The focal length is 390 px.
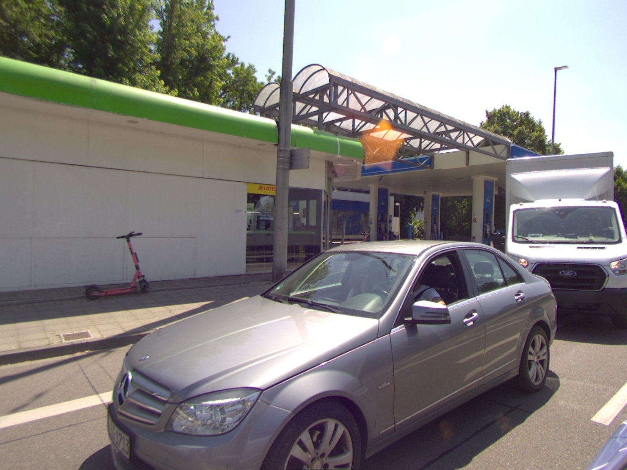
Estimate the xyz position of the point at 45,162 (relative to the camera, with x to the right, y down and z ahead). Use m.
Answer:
(-5.18, -1.35, 7.65)

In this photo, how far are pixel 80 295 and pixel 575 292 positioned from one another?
846 cm

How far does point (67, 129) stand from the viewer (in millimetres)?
7825

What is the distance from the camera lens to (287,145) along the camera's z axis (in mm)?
9587

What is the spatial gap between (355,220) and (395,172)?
13.3 meters

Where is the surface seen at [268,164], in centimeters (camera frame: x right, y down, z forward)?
(-124, -188, 1081)

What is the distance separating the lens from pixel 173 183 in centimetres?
922

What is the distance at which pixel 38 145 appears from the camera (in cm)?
754

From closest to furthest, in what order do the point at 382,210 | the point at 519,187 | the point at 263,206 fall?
the point at 519,187
the point at 263,206
the point at 382,210

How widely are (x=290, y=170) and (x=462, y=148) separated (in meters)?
12.6

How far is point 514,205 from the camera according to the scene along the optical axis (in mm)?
7836

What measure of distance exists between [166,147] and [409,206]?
1716 inches

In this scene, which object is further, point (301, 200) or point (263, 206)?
point (301, 200)

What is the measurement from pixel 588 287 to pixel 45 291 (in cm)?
941

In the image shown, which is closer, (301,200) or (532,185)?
(532,185)

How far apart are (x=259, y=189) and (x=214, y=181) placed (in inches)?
51.5

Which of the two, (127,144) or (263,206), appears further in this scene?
(263,206)

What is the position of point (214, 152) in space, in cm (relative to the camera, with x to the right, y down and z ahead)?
(-247, -200, 981)

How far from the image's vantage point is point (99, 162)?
8.19 meters

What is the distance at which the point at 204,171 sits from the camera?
380 inches

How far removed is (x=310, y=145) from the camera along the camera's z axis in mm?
10237

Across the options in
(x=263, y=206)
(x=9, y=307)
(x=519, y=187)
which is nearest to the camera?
(x=9, y=307)

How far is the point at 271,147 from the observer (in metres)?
10.7
